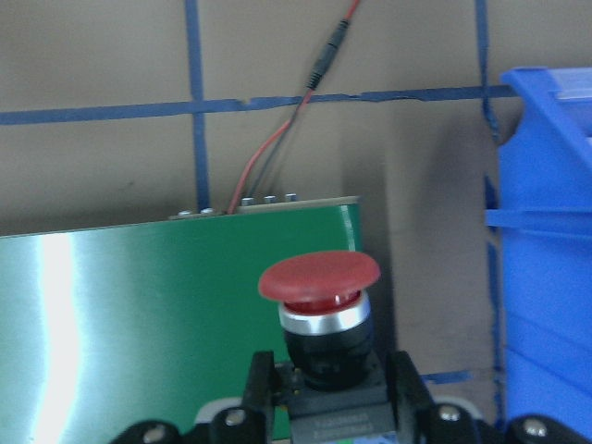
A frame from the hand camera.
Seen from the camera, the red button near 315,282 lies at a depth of 0.14 metres.
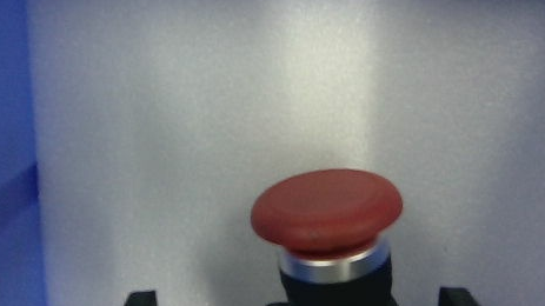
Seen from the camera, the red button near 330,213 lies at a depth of 0.14 metres.
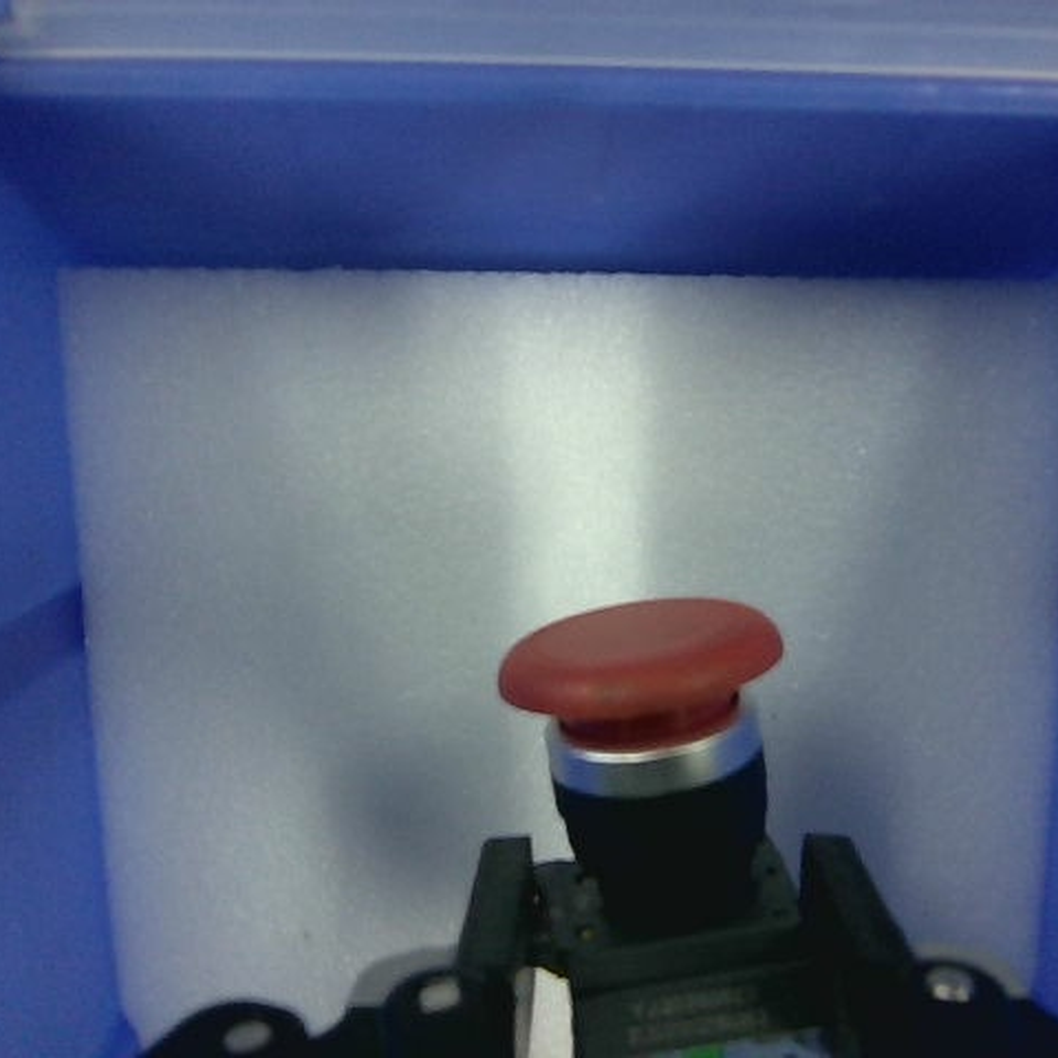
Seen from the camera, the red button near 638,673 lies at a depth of 0.14 metres.
